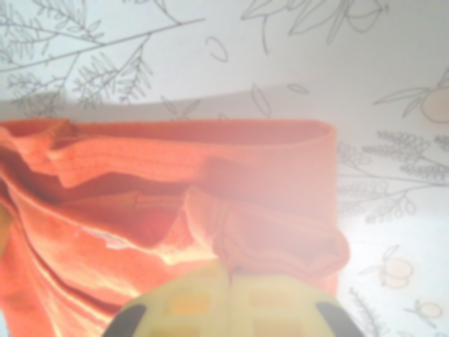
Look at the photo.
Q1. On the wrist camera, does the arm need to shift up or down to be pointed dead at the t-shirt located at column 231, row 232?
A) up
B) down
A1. A

